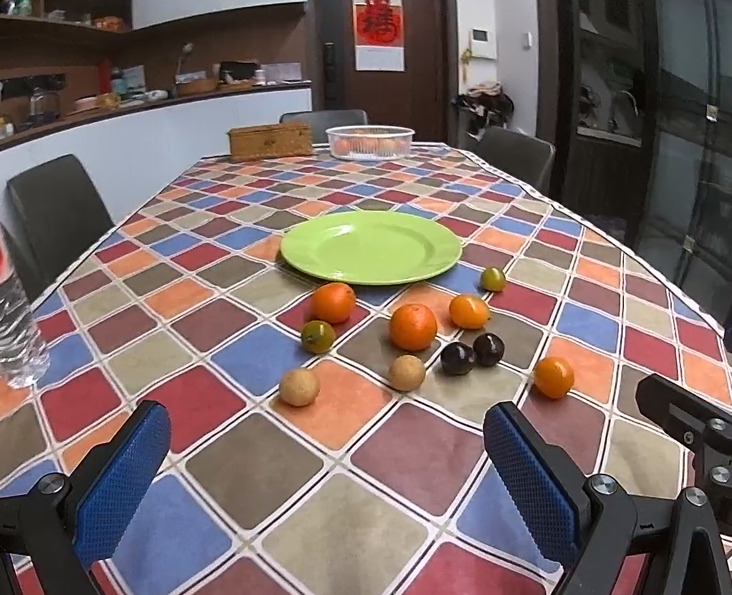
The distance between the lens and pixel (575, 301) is 38.6 centimetres.
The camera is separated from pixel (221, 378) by 28.0 centimetres.
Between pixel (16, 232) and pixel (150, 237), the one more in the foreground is pixel (150, 237).
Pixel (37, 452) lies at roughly 18.8 centimetres from the camera.
